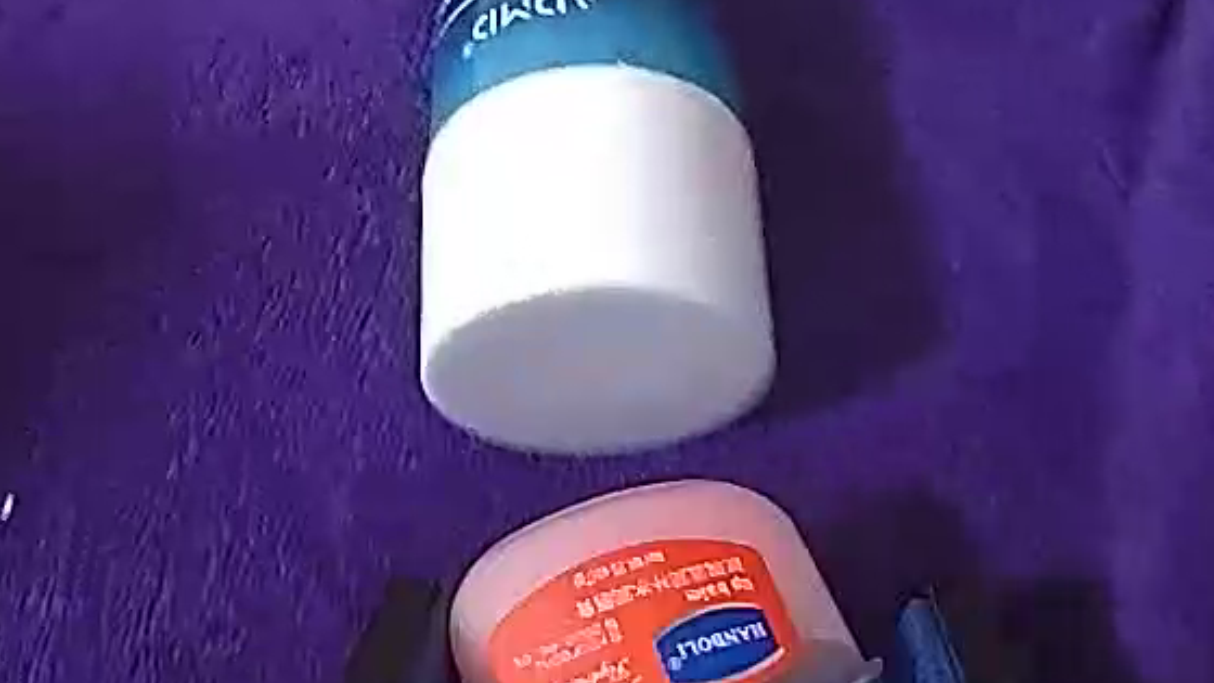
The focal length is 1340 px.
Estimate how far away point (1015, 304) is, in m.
0.16
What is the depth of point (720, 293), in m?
0.12
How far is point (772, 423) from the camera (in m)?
0.15
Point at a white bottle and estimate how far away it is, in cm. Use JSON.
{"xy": [599, 306], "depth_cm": 12.3}
